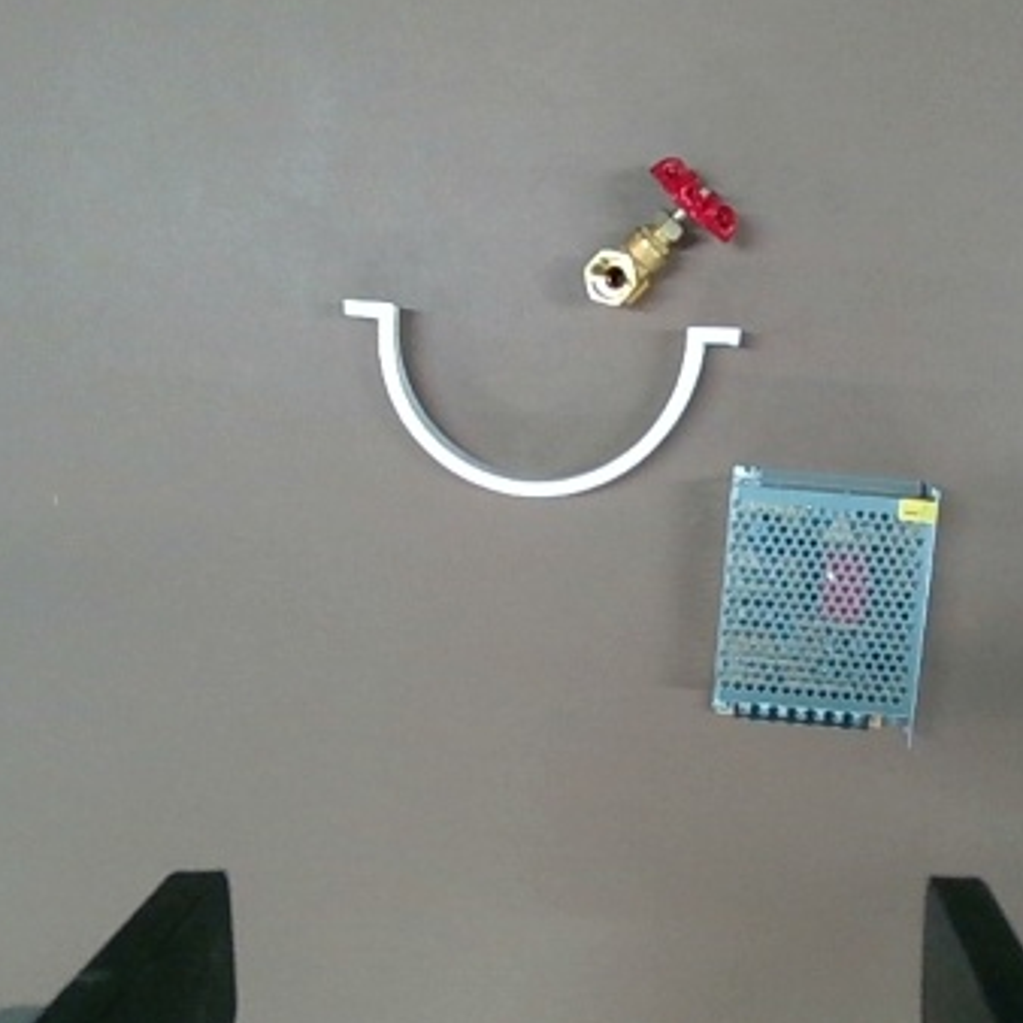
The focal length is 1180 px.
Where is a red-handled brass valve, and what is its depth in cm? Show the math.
Pixel: (618, 273)
Edge pixels: (593, 300), (707, 186)
Apparent span = √((707 − 593)² + (300 − 186)²) = 161 px
Physical span ≈ 7.6 cm
Depth = focal length × physical span ÷ apparent span = 1180 × 7.6 ÷ 161 = 55.7 cm
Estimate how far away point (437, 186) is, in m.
0.595
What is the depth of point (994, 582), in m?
0.606
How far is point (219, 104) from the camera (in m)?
0.595
